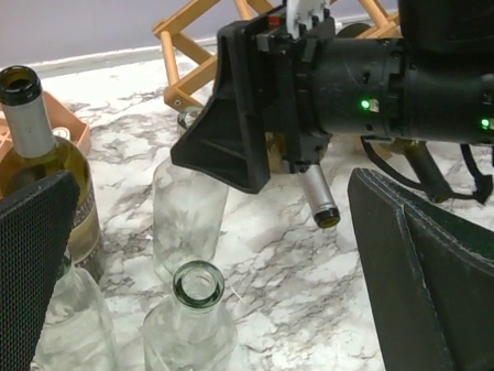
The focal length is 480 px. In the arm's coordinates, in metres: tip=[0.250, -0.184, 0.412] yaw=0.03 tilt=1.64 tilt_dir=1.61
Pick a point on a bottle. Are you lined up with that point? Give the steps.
Bottle: at (44, 154)
Where the gripper would land if lowered straight down: below the image
Gap right in the image ≈ -0.112 m
Gap up in the image ≈ 0.140 m
Image right, in the arm's axes = (cos(yaw), sin(yaw)) = (cos(0.03), sin(0.03)) = (1.000, 0.030)
Image up, in the arm's axes = (-sin(yaw), cos(yaw)) = (-0.030, 1.000)
Move = gap right * image right + gap up * image up = -0.112 * (1.000, 0.030) + 0.140 * (-0.030, 1.000) = (-0.116, 0.137) m
Goal = tip + move = (0.250, -0.184) + (-0.116, 0.137) = (0.134, -0.047) m
Length of the move = sqrt((-0.116)^2 + 0.137^2) = 0.180 m
Lined up (within 0.02 m)? 0.180 >= 0.02, so no
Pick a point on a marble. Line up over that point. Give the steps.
Marble: at (287, 262)
Where the gripper would land if lowered straight down: below the image
Gap right in the image ≈ 0.125 m
Gap up in the image ≈ 0.180 m
Image right, in the arm's axes = (cos(yaw), sin(yaw)) = (cos(0.03), sin(0.03)) = (1.000, 0.030)
Image up, in the arm's axes = (-sin(yaw), cos(yaw)) = (-0.030, 1.000)
Move = gap right * image right + gap up * image up = 0.125 * (1.000, 0.030) + 0.180 * (-0.030, 1.000) = (0.120, 0.184) m
Goal = tip + move = (0.250, -0.184) + (0.120, 0.184) = (0.370, 0.000) m
Length of the move = sqrt(0.120^2 + 0.184^2) = 0.220 m
Lined up already (within 0.02 m)? 0.220 >= 0.02, so no
